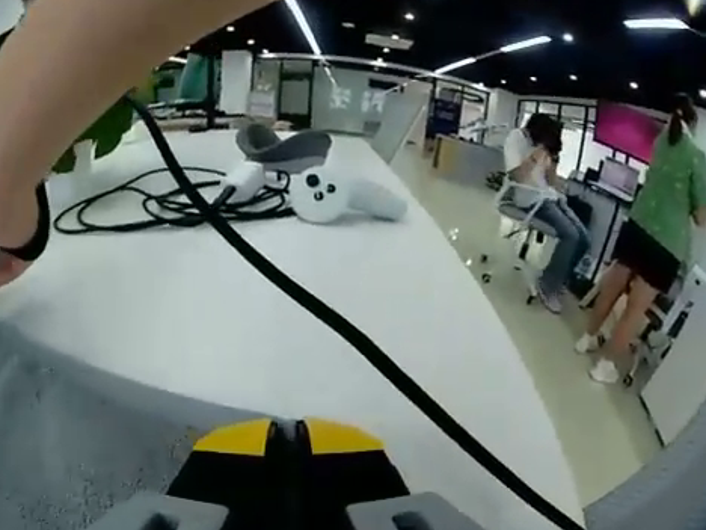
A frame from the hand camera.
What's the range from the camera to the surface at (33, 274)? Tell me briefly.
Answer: From the viewpoint of this photo, the surface at (33, 274) is 17 centimetres away.
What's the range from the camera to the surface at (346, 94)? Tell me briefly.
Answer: From the viewpoint of this photo, the surface at (346, 94) is 578 centimetres away.
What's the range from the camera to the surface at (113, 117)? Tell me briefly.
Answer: From the viewpoint of this photo, the surface at (113, 117) is 31 centimetres away.
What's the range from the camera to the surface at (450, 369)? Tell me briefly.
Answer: From the viewpoint of this photo, the surface at (450, 369) is 17 centimetres away.
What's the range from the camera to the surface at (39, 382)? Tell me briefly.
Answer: From the viewpoint of this photo, the surface at (39, 382) is 9 centimetres away.
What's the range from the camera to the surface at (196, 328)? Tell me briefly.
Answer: From the viewpoint of this photo, the surface at (196, 328) is 16 centimetres away.
